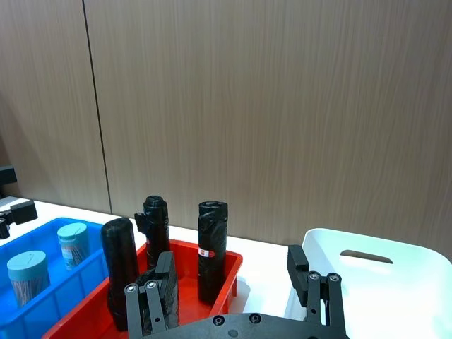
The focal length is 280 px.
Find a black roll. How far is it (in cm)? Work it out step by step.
Pixel: (212, 219)
Endpoints: (211, 303), (213, 201)
Apparent size = √((213 − 211)² + (303 − 201)²) = 102 px
Physical size ≈ 16.6 cm
Distance from the camera = focal length × physical size ÷ apparent size = 280 × 16.6 ÷ 102 = 45.6 cm
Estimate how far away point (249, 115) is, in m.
0.55
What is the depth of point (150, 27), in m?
0.56
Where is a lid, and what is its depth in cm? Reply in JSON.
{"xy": [29, 265], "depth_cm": 41.0}
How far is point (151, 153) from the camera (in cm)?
65.6
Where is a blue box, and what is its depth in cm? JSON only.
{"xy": [29, 321], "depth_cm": 35.2}
